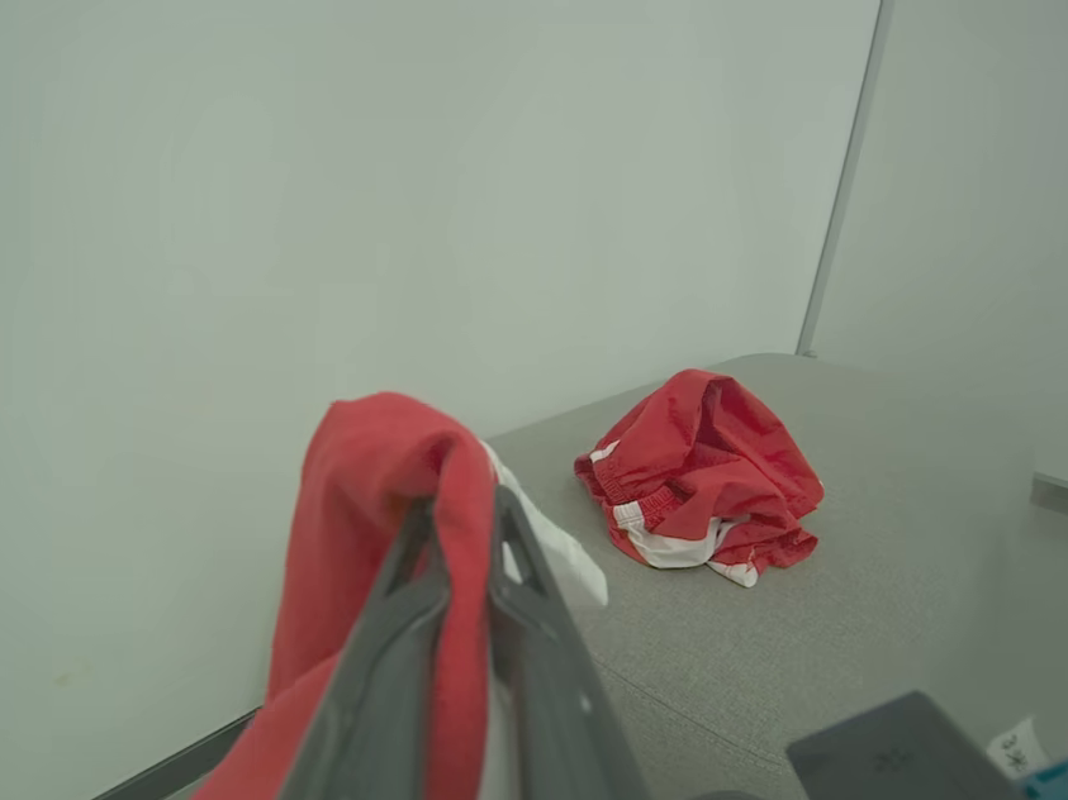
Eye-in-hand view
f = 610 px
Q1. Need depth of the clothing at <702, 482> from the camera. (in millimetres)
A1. 506 mm

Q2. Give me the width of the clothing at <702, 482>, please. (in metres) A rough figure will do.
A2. 0.18 m

